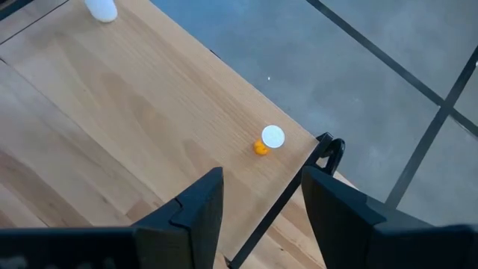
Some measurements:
Euclidean distance to the white cap at 272,133 from fingertips:
167 millimeters
Euclidean distance to the white bottle at 108,13 from fingertips:
350 millimeters
